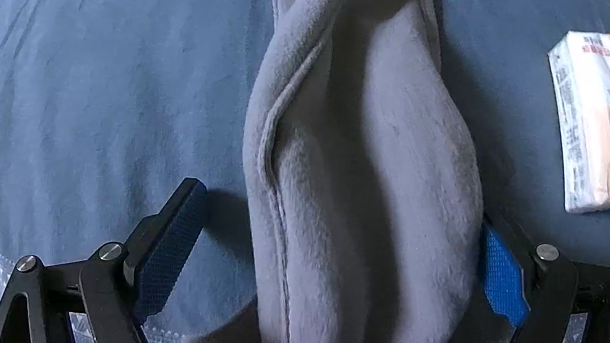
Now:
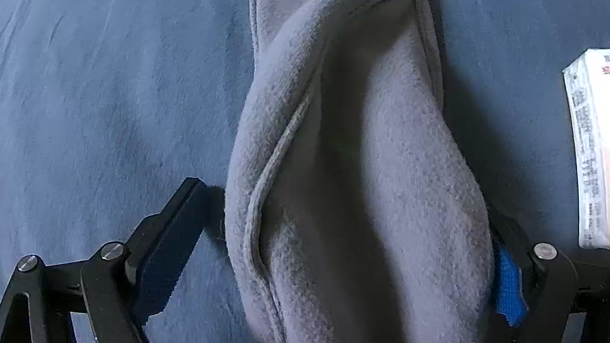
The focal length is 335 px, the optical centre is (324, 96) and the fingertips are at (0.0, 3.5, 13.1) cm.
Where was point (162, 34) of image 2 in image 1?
[189, 5]
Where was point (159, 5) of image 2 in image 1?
out of view
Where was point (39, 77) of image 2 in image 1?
[64, 41]
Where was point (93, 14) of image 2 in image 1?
out of view
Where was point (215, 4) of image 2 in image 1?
out of view
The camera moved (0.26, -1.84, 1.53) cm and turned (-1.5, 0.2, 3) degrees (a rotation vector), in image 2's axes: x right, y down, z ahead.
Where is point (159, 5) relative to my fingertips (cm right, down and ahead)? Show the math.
Same point in image 1: out of view, so can't triangulate
Depth by eye: about 14.6 cm
Right of the camera: about -8.1 cm
Down from the camera: about -4.5 cm
From the fingertips = (right, down, depth) - fingertips = (-8.1, -4.5, 14.6) - (0.0, 3.5, 13.1) = (-8.1, -8.0, 1.5) cm
Would closing now pinch that exact spot? no
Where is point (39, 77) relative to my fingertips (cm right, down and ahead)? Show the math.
Same point in image 1: (64, 41)
Lens distortion: too large to triangulate
Depth by eye: about 13.6 cm
Right of the camera: about -16.0 cm
Down from the camera: about -1.1 cm
From the fingertips = (right, down, depth) - fingertips = (-16.0, -1.1, 13.6) - (0.0, 3.5, 13.1) = (-16.0, -4.6, 0.5) cm
Would closing now pinch that exact spot? no
